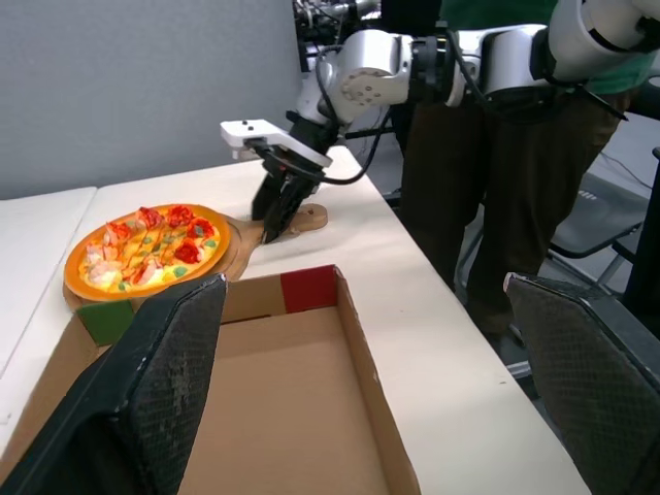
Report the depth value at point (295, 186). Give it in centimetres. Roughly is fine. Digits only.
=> 43
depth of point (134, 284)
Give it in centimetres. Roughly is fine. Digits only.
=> 38
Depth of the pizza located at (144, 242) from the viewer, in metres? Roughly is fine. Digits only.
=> 0.44
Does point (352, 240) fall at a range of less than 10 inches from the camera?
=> no
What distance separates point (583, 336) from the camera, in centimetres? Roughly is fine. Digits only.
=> 7
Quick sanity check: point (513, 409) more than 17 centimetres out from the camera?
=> yes
